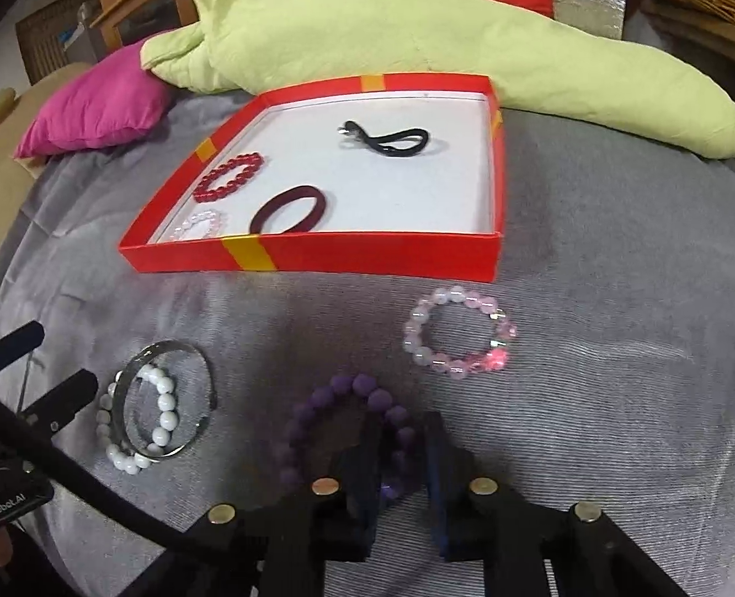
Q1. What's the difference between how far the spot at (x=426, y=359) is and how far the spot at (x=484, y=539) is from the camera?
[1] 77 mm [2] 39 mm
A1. [1]

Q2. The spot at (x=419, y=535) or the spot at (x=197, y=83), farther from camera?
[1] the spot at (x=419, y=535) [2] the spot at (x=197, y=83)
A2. [2]

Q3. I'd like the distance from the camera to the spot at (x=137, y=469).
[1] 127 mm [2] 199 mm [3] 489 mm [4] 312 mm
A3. [1]

